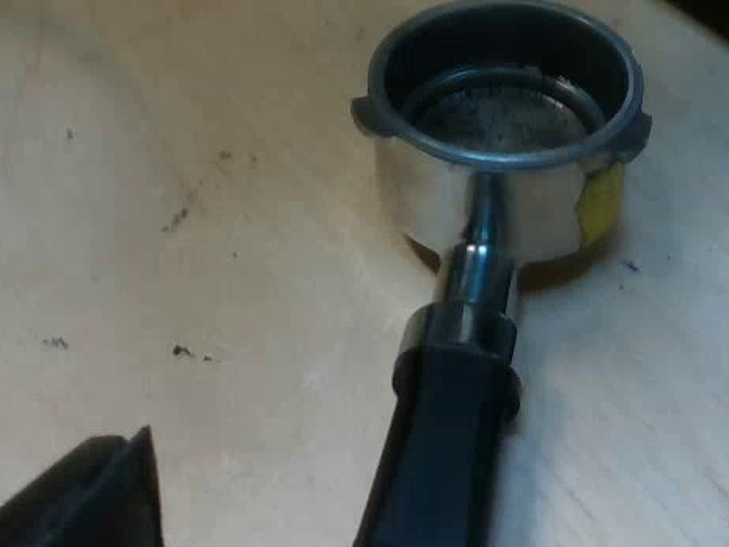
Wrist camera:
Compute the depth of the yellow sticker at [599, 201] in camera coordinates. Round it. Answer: The camera is 8in from the yellow sticker at [599, 201].
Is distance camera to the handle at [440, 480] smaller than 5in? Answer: No.
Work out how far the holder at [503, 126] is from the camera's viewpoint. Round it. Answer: Looks like 9in.
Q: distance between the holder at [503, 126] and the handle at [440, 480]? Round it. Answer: Around 4in.
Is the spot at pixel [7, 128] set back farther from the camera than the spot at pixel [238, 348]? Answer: Yes.
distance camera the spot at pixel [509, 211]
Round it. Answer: It's about 8in away.
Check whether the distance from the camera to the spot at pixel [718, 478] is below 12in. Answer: Yes.
